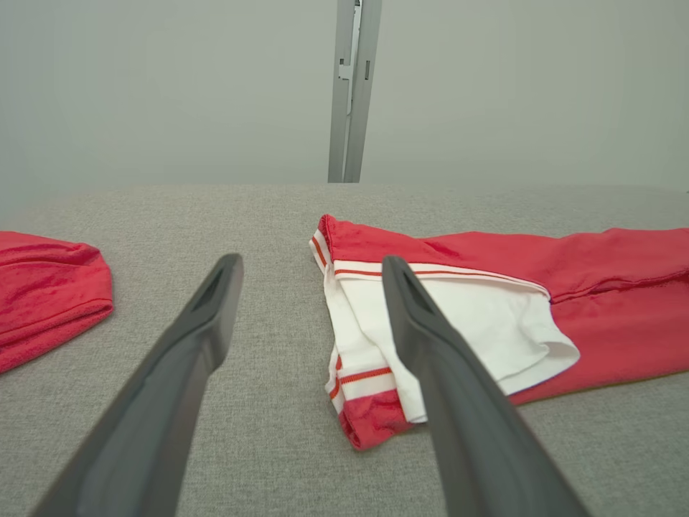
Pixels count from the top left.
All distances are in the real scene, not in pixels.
The spot at (620, 429) and the spot at (264, 58) sit about 72.5 centimetres from each other.
The spot at (138, 406) and the spot at (667, 348) sit about 34.1 centimetres from each other.
The spot at (416, 306) and the spot at (400, 31) sit about 74.4 centimetres from each other.
The image puts the spot at (264, 58) at a depth of 65.1 centimetres.
In this image, the depth of the spot at (138, 406) is roughly 5.7 centimetres.
The range from the camera to the spot at (620, 429) is 23.0 centimetres.
Relative to the camera, the spot at (596, 134) sits at a depth of 88.2 centimetres.
